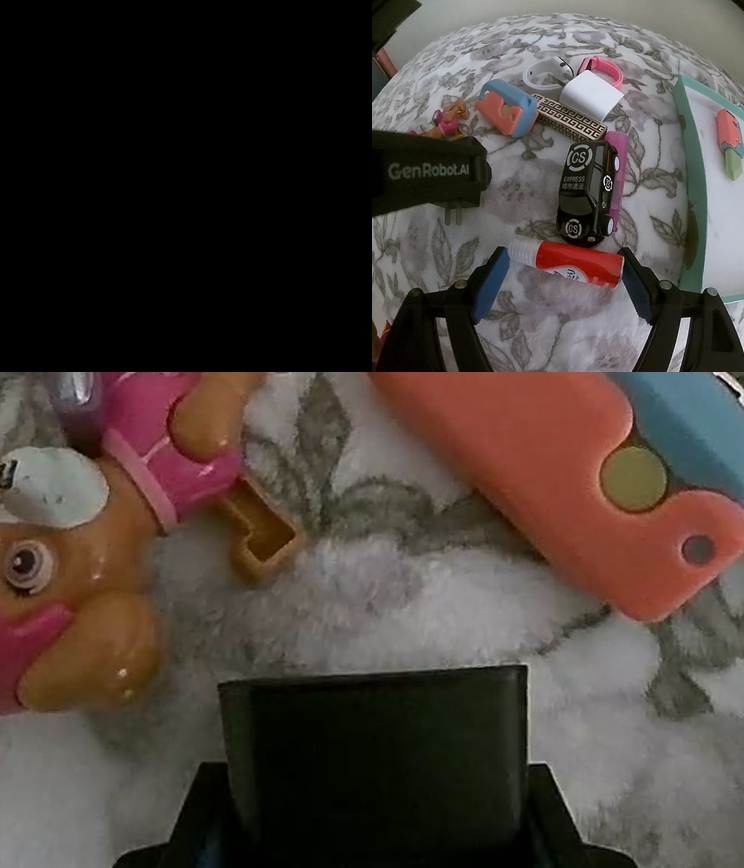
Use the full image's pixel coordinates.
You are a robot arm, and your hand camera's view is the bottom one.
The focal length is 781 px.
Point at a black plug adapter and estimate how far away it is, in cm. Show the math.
Location: (379, 829)
Edge pixels: (245, 857), (523, 840)
Size in pixels = √((523 − 245)² + (857 − 840)²) = 279 px
Physical size ≈ 3.7 cm
Distance = focal length × physical size / size in pixels = 781 × 3.7 / 279 = 10.4 cm
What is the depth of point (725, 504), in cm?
10.9
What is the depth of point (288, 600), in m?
0.13
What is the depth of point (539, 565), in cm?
13.6
